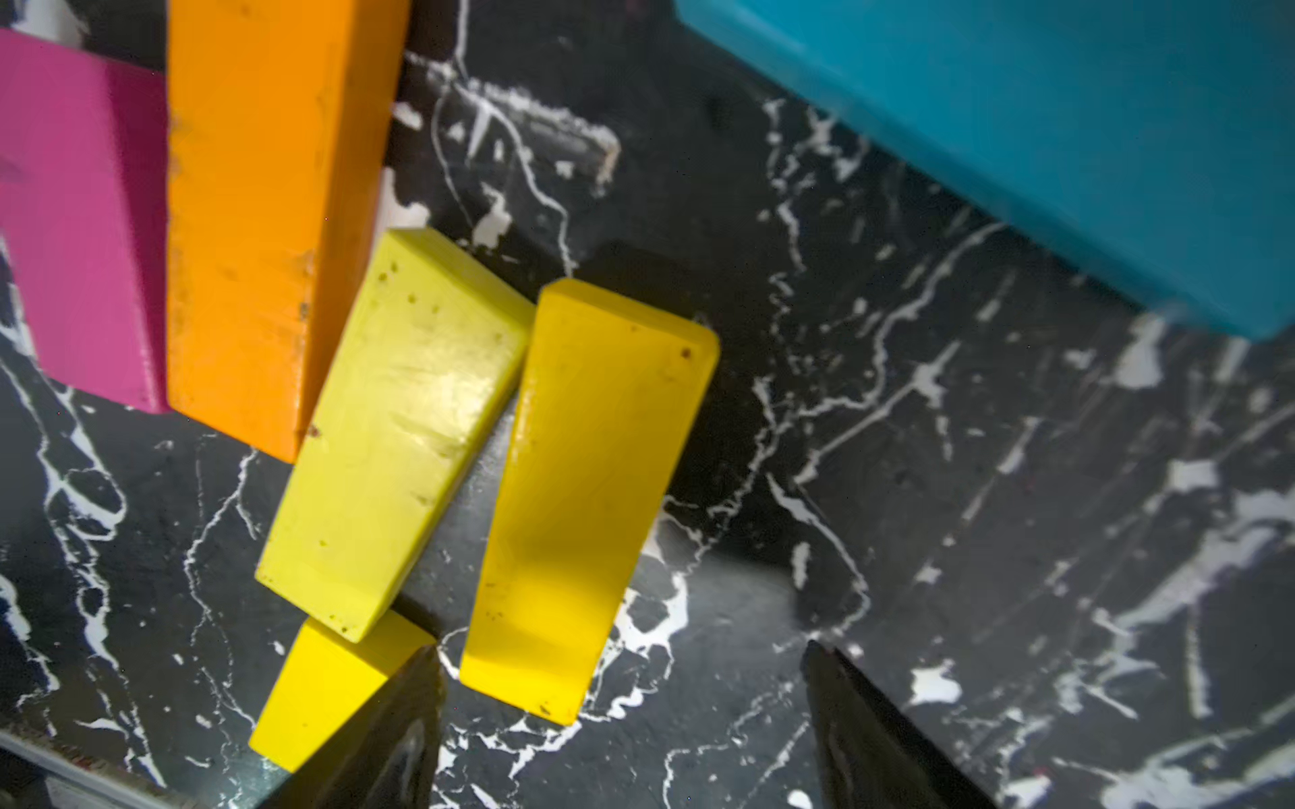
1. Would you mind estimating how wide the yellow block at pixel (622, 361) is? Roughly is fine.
roughly 29 millimeters
